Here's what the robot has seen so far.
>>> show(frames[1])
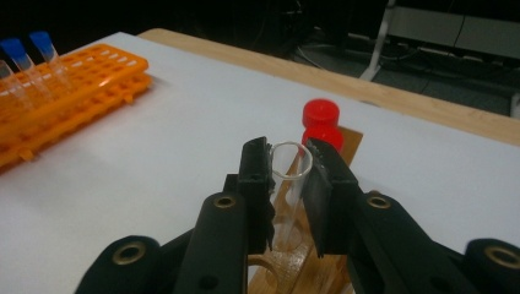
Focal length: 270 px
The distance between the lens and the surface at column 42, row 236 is 0.24 metres.
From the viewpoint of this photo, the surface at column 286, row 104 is 0.38 metres away.
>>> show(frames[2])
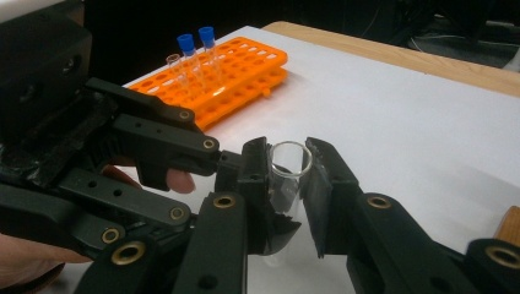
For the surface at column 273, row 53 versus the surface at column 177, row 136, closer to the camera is the surface at column 177, row 136.
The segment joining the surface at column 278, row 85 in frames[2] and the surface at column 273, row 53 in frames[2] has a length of 0.05 metres.
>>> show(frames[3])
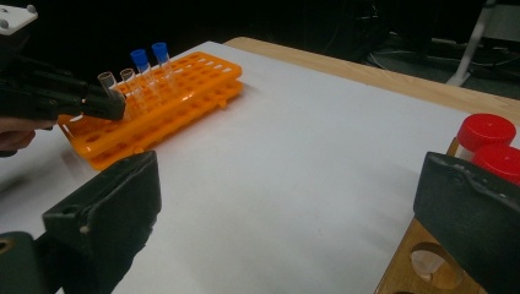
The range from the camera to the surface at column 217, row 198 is 0.28 metres.
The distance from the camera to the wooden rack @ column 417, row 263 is 0.13 metres.
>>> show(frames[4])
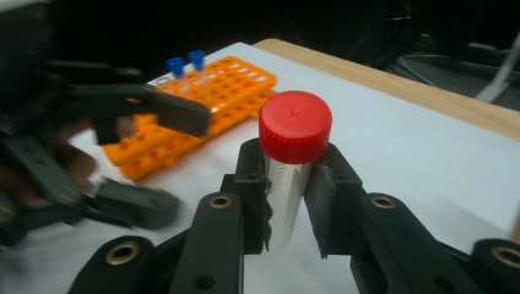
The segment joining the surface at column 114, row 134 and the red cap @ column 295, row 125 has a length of 0.16 metres.
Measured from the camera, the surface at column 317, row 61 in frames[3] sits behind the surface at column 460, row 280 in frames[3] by 0.41 metres.
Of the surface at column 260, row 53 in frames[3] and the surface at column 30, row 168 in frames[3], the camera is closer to the surface at column 30, row 168 in frames[3].
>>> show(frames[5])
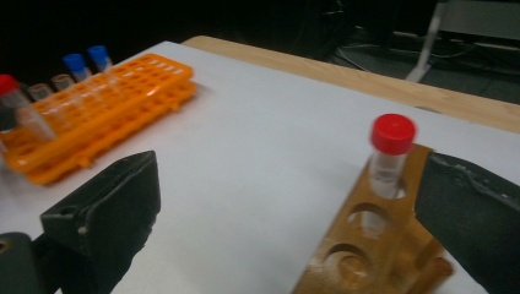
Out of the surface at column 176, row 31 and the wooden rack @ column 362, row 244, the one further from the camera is the surface at column 176, row 31.
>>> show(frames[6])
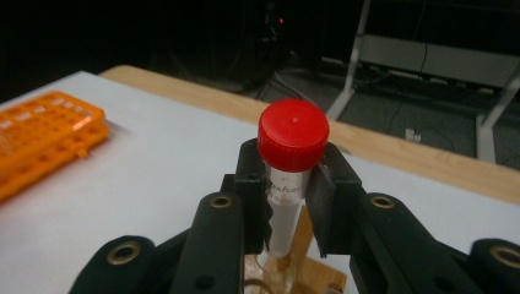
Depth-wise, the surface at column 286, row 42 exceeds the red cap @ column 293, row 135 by 1.96 metres.
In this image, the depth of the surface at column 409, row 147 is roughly 0.40 metres.
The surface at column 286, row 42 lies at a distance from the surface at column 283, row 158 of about 2.12 metres.
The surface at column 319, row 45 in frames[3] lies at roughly 1.56 metres from the camera.
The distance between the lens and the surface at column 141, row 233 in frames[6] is 0.27 metres.
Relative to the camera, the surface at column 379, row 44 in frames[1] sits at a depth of 1.53 metres.
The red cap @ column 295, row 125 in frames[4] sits 0.08 metres from the camera.
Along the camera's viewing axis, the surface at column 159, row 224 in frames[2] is 0.10 metres out.
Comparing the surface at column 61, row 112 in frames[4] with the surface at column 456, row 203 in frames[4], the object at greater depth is the surface at column 456, row 203 in frames[4].
